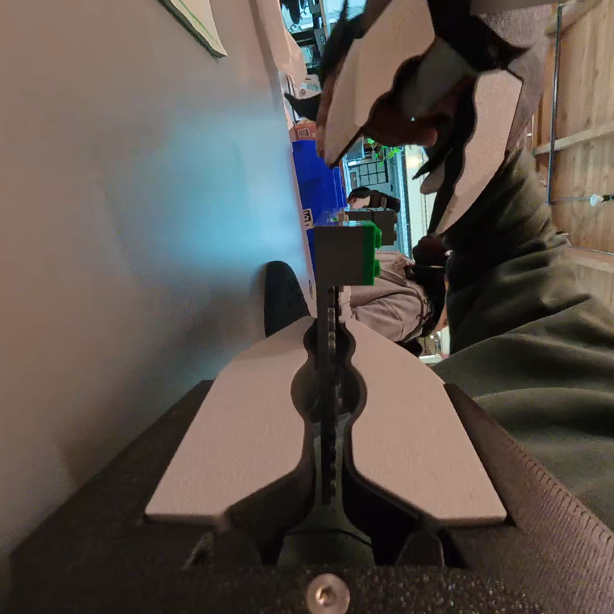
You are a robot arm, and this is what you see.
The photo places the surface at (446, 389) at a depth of nine centimetres.
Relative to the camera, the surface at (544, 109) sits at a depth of four hundred sixty-three centimetres.
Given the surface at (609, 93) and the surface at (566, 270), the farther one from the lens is the surface at (609, 93).
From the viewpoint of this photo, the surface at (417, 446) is seven centimetres away.
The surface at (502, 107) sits twenty centimetres from the camera.
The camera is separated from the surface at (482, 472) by seven centimetres.
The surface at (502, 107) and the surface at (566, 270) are twenty-seven centimetres apart.
